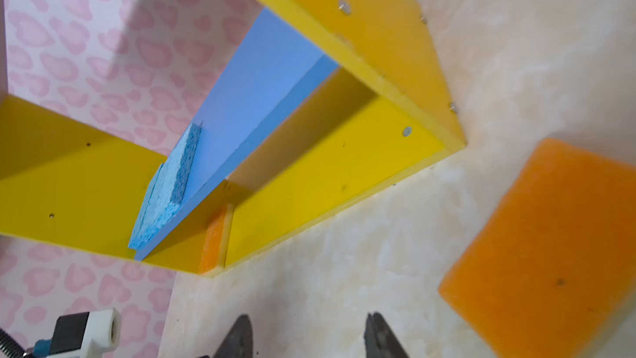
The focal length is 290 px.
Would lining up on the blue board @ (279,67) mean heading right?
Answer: Nope
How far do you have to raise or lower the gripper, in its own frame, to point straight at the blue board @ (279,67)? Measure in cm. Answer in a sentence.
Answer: The gripper's vertical error to the blue board @ (279,67), expressed in its own frame, is 4.6 cm up.
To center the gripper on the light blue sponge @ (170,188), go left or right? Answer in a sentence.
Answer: To reach the light blue sponge @ (170,188), the hand has to go left.
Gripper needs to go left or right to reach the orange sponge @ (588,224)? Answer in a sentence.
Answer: To reach the orange sponge @ (588,224), the hand has to go right.
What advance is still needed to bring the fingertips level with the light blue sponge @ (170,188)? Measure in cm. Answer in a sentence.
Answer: Looking down the gripper's axis, the fingertips are behind the light blue sponge @ (170,188) by 24.3 cm.
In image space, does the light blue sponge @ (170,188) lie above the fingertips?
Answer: Yep.
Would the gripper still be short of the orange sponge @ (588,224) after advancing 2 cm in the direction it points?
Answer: Yep
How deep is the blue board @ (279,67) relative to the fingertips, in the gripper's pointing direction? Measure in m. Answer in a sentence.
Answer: The approach depth from the fingertips to the blue board @ (279,67) is about 0.175 m.
